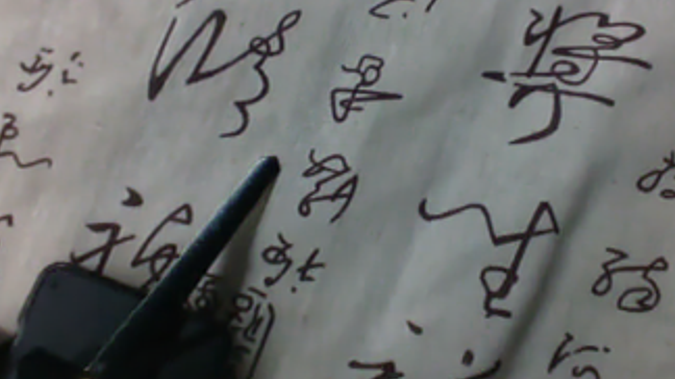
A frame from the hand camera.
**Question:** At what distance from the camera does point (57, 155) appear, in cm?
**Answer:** 26.4 cm

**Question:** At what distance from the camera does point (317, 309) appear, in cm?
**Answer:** 26.5 cm

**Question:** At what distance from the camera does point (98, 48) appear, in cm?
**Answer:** 26.4 cm

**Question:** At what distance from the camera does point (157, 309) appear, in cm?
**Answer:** 24.5 cm

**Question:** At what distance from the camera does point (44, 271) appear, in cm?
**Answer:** 25.2 cm

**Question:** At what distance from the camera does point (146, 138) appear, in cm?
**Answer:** 26.4 cm

